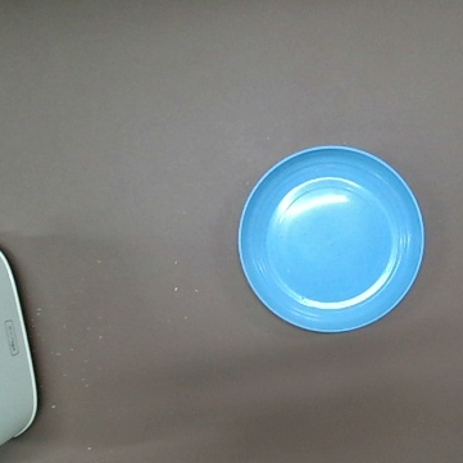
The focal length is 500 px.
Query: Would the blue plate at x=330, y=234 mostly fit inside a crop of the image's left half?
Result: no
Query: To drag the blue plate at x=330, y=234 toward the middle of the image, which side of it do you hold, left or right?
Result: left
